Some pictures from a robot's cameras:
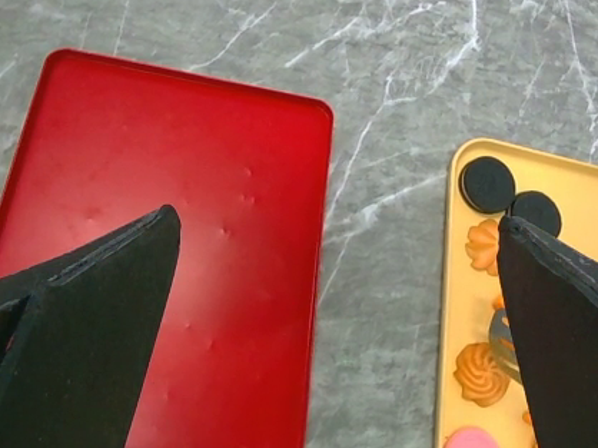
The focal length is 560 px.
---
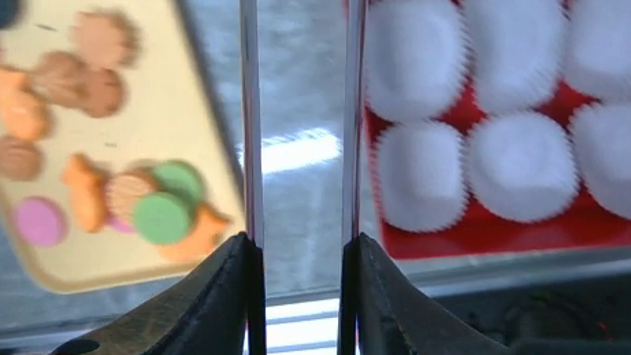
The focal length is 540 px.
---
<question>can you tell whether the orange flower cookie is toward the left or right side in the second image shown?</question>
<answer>left</answer>
